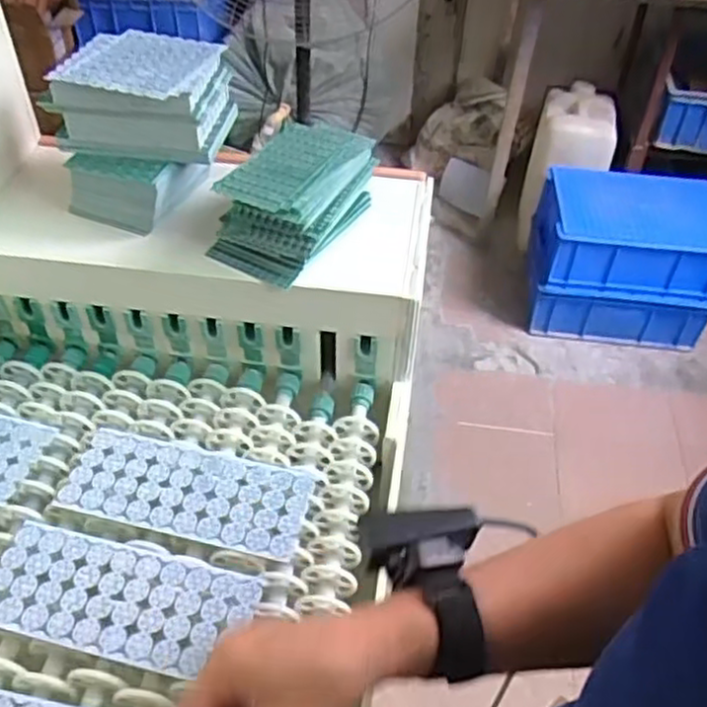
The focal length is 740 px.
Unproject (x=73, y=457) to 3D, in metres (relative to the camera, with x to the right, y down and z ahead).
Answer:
(-0.235, 0.087, 0.617)

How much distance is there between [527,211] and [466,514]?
1870mm

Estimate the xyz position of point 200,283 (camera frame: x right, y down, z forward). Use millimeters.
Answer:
(-133, -61, 640)

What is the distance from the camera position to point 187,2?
253.0 centimetres

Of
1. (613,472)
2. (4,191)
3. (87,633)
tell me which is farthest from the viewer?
(613,472)

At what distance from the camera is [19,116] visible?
744 mm

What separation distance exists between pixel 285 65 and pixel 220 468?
2.08m

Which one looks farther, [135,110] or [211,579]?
[135,110]

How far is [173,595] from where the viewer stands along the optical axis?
0.52 m

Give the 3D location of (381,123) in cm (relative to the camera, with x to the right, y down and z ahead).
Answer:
(10.3, -83.8, 268.4)

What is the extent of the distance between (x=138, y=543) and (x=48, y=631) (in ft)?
0.27

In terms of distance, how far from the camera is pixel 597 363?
6.781ft

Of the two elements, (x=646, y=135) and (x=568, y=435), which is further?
(x=646, y=135)

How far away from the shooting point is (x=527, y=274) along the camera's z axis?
222.8 cm

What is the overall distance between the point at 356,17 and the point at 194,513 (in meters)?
2.03

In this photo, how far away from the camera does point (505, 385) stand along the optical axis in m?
2.02

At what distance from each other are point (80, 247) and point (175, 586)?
1.033 feet

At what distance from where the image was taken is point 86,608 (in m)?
0.52

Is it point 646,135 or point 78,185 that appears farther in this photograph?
point 646,135

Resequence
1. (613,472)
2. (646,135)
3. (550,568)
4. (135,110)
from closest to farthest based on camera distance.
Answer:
(550,568)
(135,110)
(613,472)
(646,135)

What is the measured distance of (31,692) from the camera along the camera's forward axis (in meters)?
0.49

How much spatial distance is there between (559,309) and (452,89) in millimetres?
1006

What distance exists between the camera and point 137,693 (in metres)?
0.48
